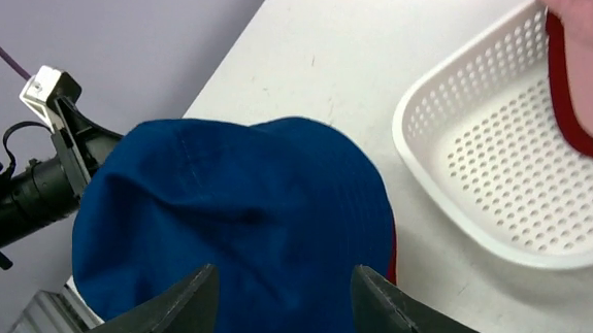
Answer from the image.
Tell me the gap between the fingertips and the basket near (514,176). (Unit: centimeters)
It measures 36.7 cm.
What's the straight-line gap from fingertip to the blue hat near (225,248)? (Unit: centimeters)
About 10.4 cm from the blue hat near (225,248).
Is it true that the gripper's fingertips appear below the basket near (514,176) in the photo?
Yes.
